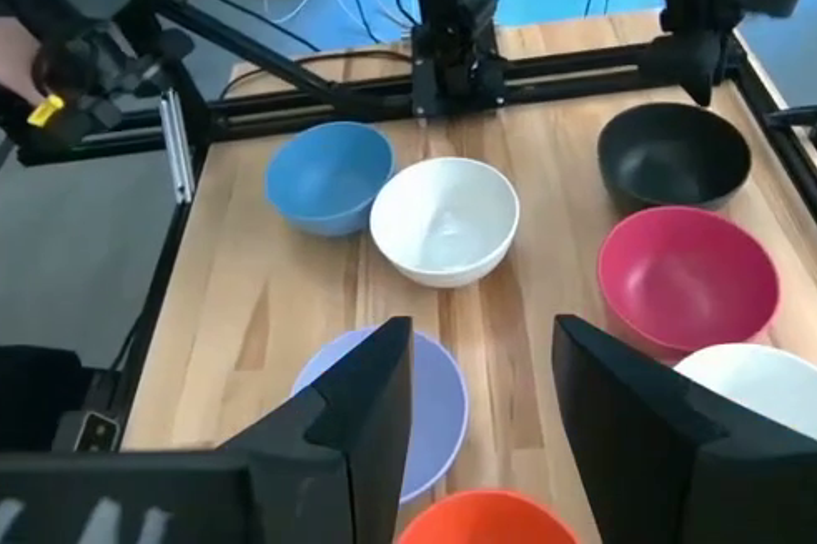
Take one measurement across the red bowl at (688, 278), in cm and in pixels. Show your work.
Physical size ≈ 14.6 cm
Opposite edges: (604, 298), (769, 259)
Size in the image = √((769 − 604)² + (298 − 259)²) = 170 px
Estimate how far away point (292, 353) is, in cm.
55.4
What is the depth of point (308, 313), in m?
0.581
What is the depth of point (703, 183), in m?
0.586
